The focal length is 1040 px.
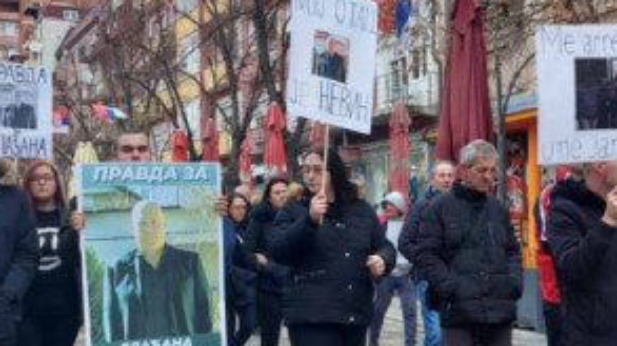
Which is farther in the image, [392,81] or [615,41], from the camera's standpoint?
[392,81]

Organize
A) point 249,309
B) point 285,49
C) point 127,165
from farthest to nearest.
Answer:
point 285,49, point 249,309, point 127,165

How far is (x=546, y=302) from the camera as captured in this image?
6581 mm

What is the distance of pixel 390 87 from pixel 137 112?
11.0 m

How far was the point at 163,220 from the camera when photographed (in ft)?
19.2

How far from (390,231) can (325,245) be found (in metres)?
6.18

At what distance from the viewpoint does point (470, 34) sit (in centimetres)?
1160

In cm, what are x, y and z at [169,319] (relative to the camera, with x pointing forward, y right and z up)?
(579, -78, -82)

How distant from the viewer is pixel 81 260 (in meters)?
5.75

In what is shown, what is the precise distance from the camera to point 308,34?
19.3 ft

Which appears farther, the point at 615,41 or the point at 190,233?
the point at 190,233

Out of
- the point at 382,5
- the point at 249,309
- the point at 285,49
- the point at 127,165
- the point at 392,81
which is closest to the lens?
the point at 127,165

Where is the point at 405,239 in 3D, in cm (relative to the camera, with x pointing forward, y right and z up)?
(626, 59, -40)

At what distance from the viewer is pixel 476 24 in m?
11.7

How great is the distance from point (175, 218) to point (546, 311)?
97.4 inches

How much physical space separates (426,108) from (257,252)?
19.3 metres

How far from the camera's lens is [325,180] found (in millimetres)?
5609

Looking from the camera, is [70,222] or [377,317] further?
[377,317]

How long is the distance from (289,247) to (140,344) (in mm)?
976

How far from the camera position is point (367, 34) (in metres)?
6.22

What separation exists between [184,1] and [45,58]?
12678 millimetres

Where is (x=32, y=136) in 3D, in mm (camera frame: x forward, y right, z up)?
(9416, -2471, 324)

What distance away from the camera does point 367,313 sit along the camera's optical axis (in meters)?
5.64
